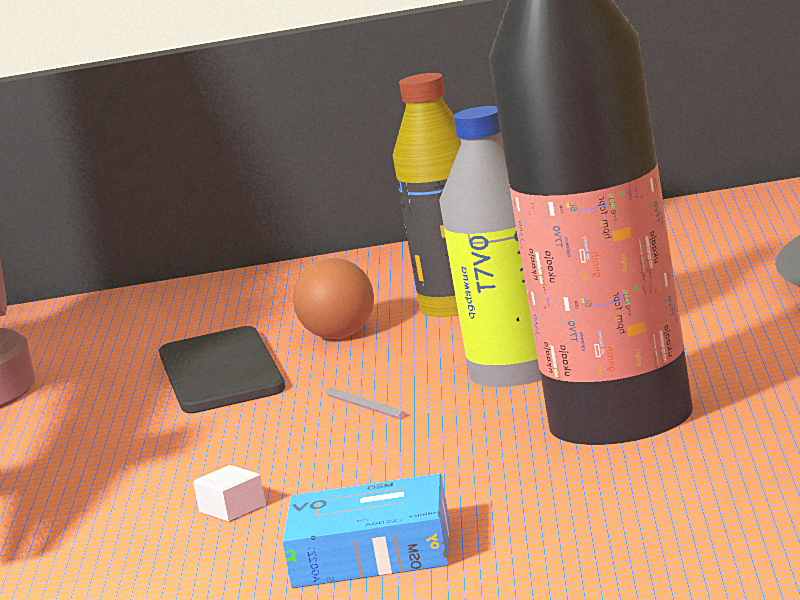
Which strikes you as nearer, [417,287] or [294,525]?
[294,525]

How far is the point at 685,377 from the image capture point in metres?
1.590

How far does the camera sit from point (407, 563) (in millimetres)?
1438

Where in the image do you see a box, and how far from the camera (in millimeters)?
[366, 531], 1433 millimeters

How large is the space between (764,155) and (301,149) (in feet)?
1.178

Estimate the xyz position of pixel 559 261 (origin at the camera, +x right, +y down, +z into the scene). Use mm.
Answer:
(93, -22, 1544)

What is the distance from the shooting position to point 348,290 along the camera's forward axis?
1829mm

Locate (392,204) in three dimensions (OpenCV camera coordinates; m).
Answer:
(-0.006, -0.075, 2.074)

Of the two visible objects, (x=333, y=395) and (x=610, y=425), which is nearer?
(x=610, y=425)

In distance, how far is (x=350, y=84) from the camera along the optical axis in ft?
6.712

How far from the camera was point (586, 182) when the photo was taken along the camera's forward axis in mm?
1524

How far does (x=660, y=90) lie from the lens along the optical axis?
2046 millimetres

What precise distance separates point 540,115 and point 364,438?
257mm

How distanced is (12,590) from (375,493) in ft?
0.712

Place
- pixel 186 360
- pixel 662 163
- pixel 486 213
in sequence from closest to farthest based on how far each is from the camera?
pixel 486 213
pixel 186 360
pixel 662 163

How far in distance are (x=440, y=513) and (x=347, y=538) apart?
0.172 feet

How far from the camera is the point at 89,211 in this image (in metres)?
2.076

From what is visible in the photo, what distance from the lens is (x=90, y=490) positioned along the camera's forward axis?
164.9cm
